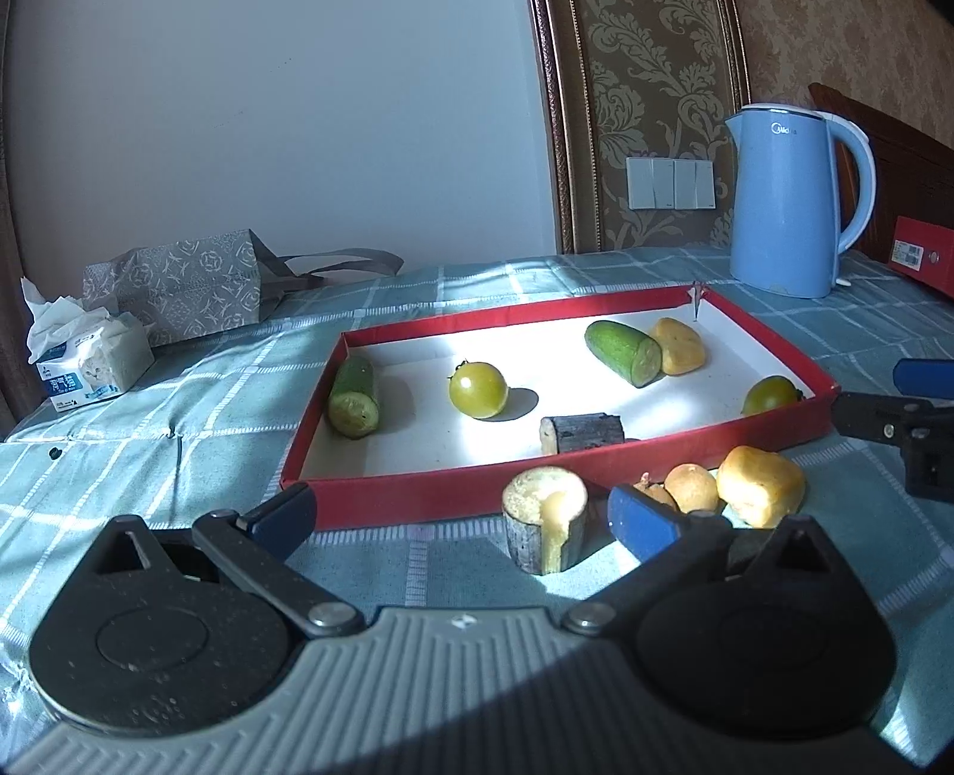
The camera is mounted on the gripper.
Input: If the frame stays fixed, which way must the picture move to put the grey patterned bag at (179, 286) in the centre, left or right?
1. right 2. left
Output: 1
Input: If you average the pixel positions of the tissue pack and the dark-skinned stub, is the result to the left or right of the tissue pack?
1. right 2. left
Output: 1
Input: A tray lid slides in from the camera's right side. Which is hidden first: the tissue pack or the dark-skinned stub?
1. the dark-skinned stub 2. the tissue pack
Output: 1
